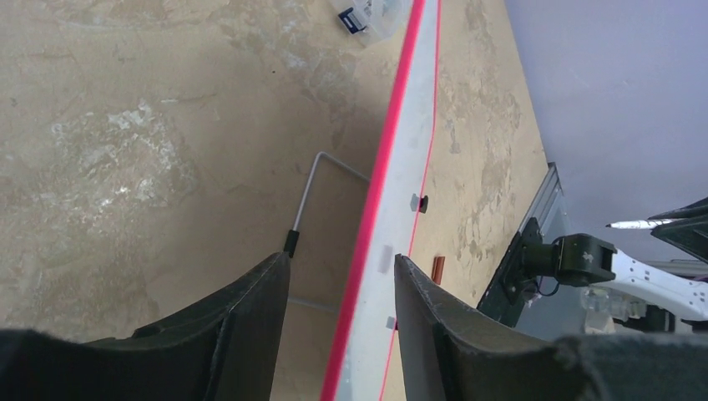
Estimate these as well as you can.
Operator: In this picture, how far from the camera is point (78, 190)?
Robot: around 0.234 m
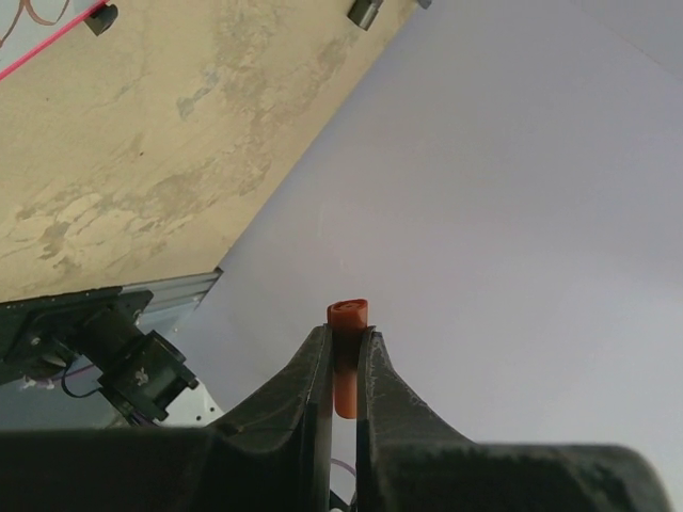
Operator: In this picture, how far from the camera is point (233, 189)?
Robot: around 0.683 m
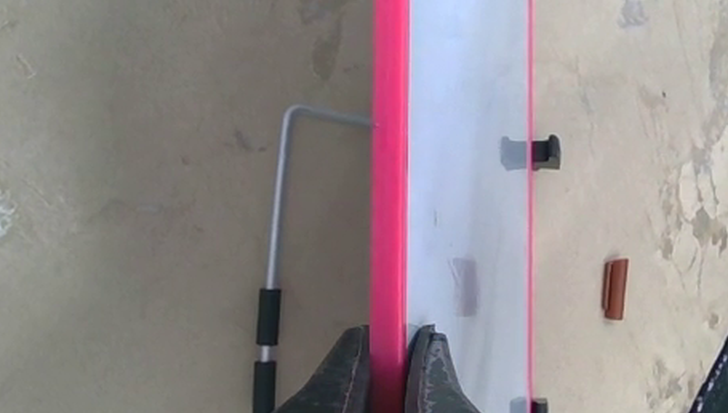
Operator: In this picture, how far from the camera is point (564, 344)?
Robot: around 0.428 m
